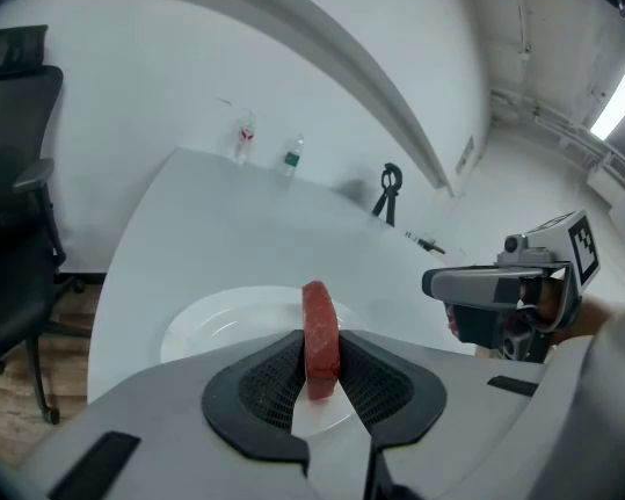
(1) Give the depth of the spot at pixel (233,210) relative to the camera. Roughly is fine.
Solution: 30 cm
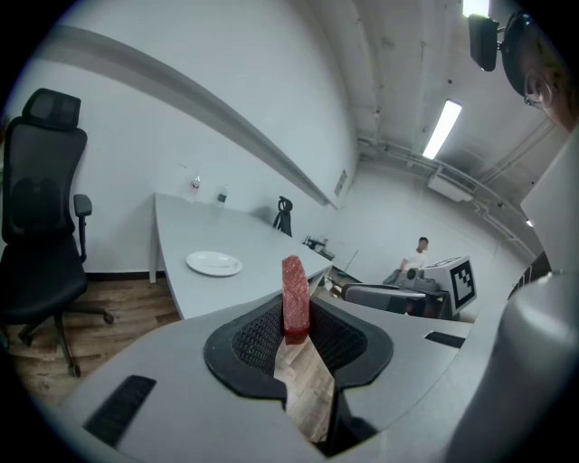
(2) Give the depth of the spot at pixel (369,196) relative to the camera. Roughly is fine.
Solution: 306 cm
